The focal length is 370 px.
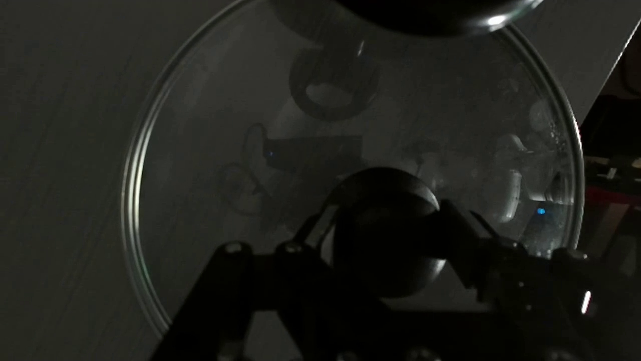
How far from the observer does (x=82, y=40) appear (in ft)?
0.59

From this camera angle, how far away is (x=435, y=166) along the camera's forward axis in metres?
0.21

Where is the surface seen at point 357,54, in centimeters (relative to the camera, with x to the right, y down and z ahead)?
(2.0, -7.1, 20.3)

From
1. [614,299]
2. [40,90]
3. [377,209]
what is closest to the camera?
[614,299]

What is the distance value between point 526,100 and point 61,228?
0.848ft

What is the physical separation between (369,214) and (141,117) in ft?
0.42

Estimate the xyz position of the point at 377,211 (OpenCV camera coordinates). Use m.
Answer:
(0.023, 0.012, 0.152)

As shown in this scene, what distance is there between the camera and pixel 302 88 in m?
0.21

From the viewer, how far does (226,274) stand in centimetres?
10.8

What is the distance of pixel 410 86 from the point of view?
0.684ft

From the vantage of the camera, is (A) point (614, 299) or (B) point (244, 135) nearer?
(A) point (614, 299)

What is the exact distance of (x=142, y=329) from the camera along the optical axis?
0.20 meters

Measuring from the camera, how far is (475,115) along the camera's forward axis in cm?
21.0

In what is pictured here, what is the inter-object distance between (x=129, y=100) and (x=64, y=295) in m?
0.11

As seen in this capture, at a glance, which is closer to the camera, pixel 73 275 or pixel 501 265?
pixel 501 265

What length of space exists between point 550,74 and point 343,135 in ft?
0.37

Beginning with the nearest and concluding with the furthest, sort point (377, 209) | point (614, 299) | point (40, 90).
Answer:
point (614, 299) < point (377, 209) < point (40, 90)

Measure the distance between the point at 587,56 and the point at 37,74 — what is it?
0.966 ft

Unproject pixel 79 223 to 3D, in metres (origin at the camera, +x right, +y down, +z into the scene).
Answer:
(-0.127, 0.022, 0.193)

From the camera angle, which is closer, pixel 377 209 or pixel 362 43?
pixel 377 209

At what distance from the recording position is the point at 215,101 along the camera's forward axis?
202mm

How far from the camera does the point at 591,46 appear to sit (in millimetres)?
211

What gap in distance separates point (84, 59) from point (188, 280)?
0.13m
